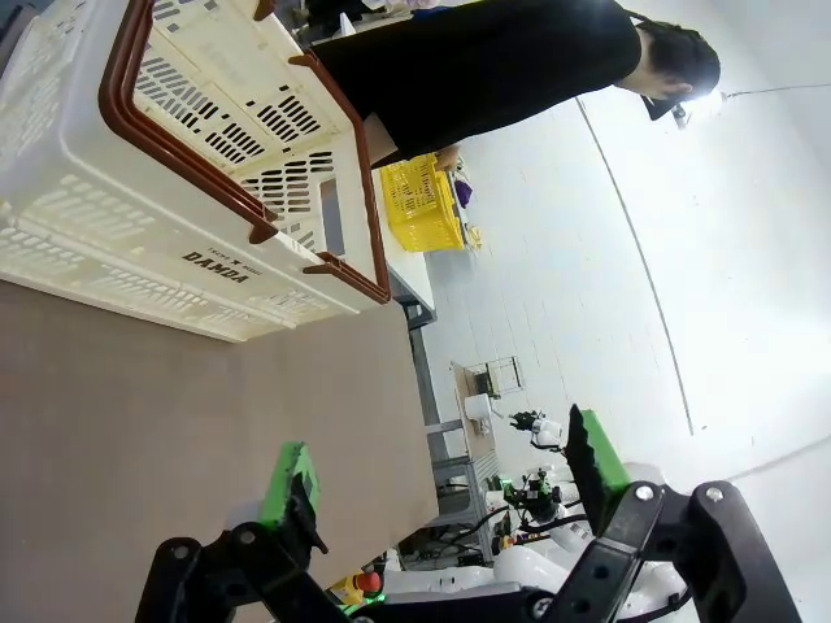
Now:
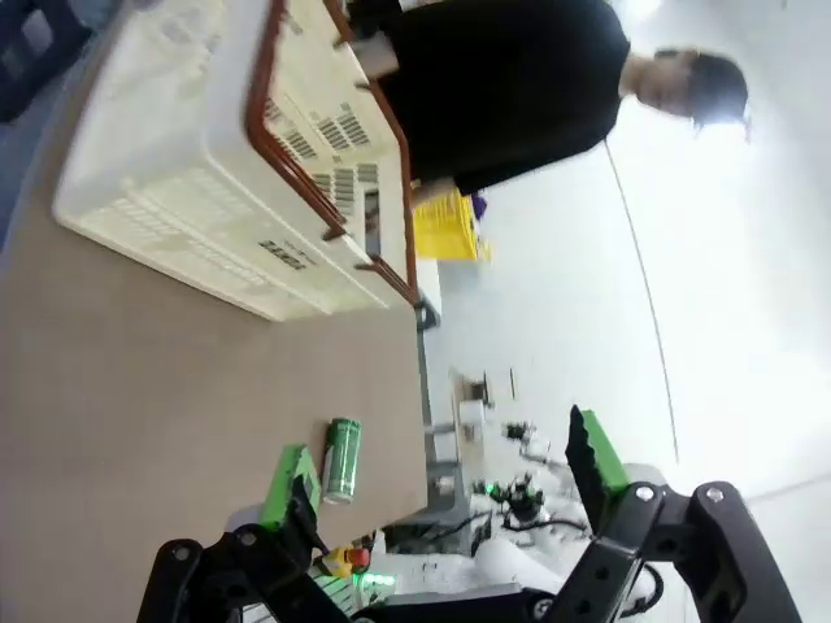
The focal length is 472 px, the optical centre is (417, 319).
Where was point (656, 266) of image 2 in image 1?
[649, 237]
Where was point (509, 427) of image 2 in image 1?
[518, 418]
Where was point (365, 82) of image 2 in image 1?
[299, 55]
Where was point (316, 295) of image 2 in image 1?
[269, 309]
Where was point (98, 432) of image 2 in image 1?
[31, 498]
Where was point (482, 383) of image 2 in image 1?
[485, 375]
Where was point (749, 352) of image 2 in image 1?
[753, 314]
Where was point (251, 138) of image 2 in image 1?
[116, 127]
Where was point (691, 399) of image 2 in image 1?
[699, 367]
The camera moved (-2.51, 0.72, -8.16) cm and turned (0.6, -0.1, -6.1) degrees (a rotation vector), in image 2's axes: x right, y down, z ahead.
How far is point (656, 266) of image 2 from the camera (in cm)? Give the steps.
Match in image 1: (649, 237)
Lens distortion: too large to triangulate
Depth ~ 440.4 cm
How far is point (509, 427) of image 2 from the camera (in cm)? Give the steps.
Match in image 1: (518, 418)
Lens distortion: small
Corrected for the turn = (518, 418) rotated by (-0.6, 0.1, 6.1) degrees = (508, 433)
Shift in y = 433 - 427 = 6 px, too small to triangulate
Depth ~ 292.6 cm
